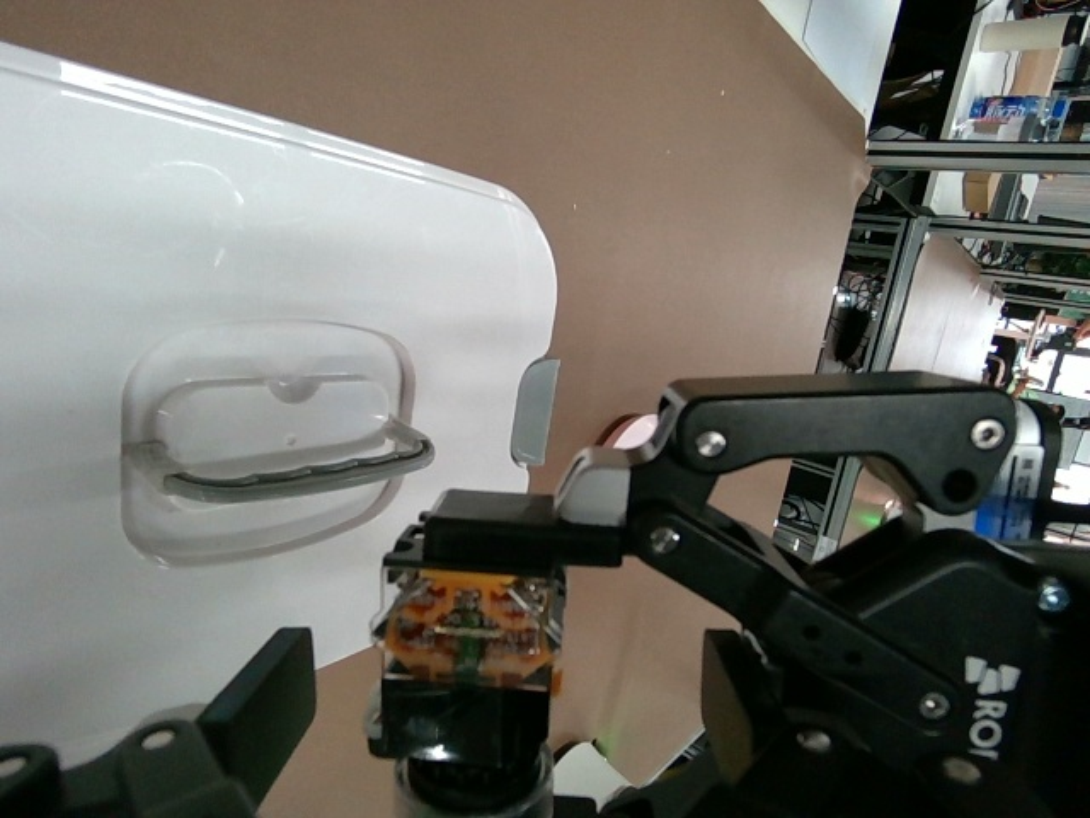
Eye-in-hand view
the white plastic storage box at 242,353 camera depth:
0.242 m
